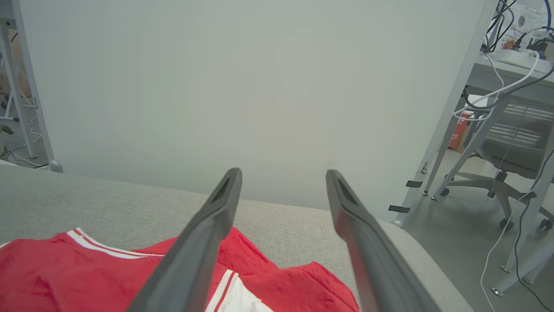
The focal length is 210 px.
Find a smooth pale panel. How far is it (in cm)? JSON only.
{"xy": [216, 86], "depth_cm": 56.5}
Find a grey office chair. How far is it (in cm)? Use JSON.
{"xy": [510, 152], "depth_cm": 101.5}
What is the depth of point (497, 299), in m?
0.708
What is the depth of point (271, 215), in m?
0.428
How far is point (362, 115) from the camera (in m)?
0.569
